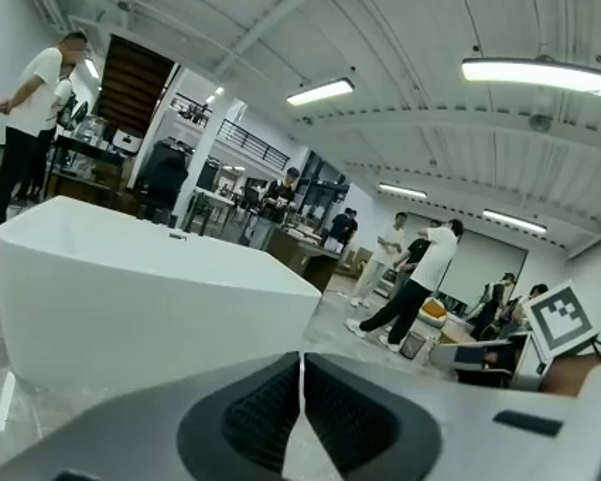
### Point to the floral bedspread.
no floral bedspread in this image

